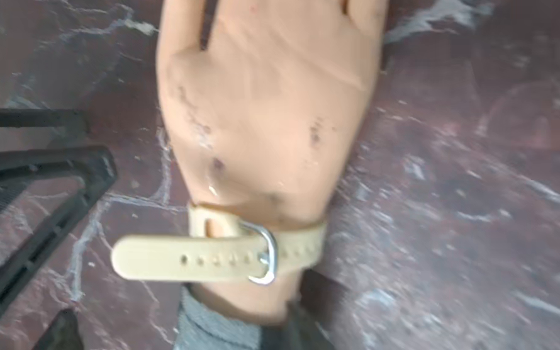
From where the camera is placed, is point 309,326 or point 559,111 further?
point 559,111

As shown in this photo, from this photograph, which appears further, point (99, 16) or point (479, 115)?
point (99, 16)

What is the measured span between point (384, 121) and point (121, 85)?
0.144 m

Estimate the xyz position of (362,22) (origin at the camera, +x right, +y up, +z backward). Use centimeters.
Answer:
(3.0, 5.4, -16.4)

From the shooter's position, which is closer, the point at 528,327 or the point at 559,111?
the point at 559,111

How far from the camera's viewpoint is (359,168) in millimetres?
200

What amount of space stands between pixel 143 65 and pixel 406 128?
137mm

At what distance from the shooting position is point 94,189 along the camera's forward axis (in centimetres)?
16.7

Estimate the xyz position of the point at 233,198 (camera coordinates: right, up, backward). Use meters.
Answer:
(-0.019, -0.008, -0.170)

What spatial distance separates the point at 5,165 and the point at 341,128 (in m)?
0.125

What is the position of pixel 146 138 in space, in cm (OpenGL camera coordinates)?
(-7.8, 1.9, -23.7)

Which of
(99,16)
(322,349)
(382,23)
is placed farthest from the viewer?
(99,16)

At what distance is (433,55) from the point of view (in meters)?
0.179

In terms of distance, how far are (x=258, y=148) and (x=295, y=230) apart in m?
0.032

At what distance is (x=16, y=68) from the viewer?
0.266m

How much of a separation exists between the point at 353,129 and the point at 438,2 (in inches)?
2.25

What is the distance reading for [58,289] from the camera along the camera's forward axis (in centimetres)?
29.3

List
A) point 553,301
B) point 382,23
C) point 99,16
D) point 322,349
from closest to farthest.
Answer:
point 322,349 → point 382,23 → point 553,301 → point 99,16

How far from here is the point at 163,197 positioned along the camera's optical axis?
0.793ft

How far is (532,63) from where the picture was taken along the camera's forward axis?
0.171 metres

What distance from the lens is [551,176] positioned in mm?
179

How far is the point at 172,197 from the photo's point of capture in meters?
0.239

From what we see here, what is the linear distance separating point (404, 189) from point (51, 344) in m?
0.151
